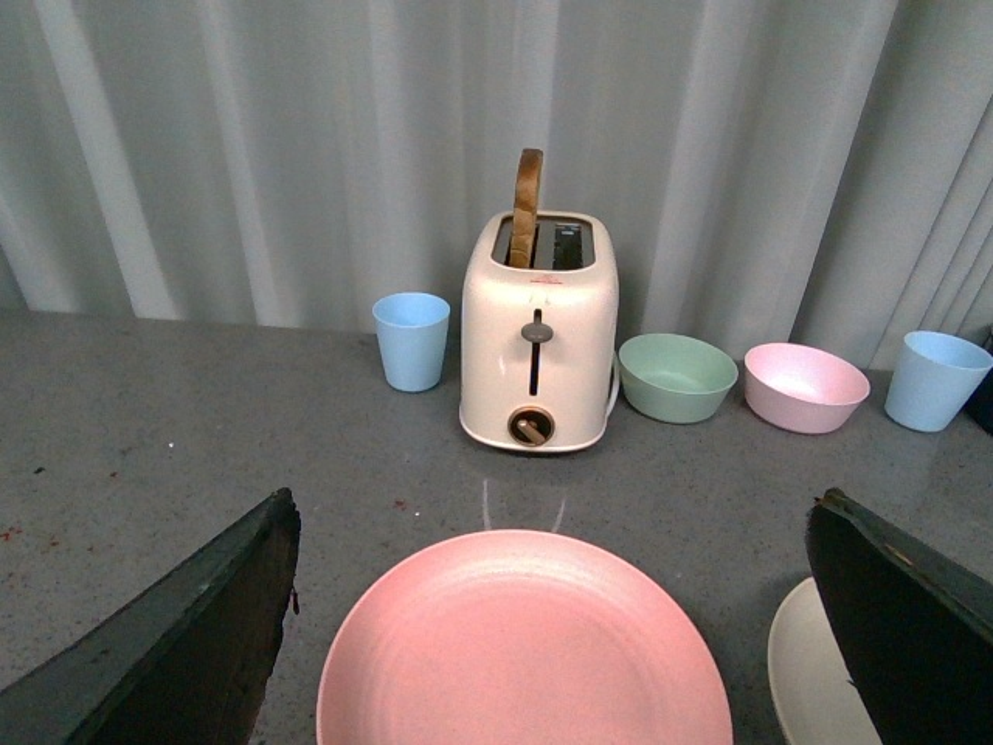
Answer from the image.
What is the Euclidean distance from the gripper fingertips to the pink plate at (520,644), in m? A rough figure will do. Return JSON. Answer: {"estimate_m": 0.33}
